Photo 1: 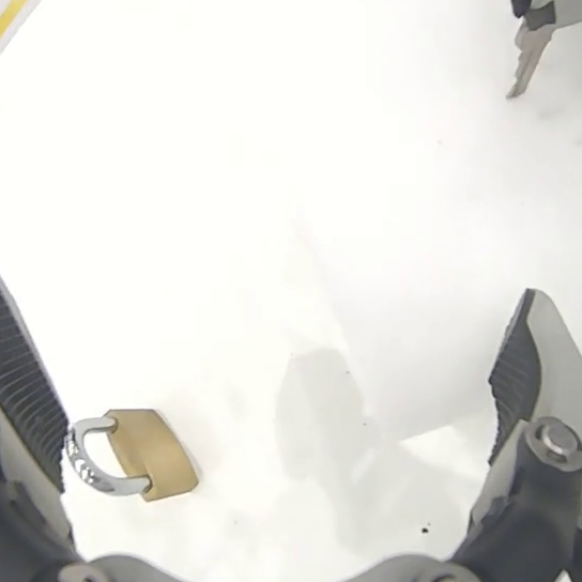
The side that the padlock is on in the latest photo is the left.
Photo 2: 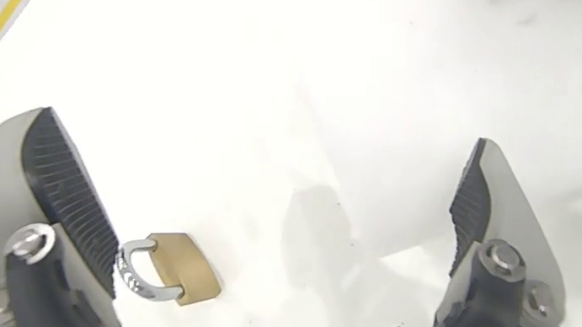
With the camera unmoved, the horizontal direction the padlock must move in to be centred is right.
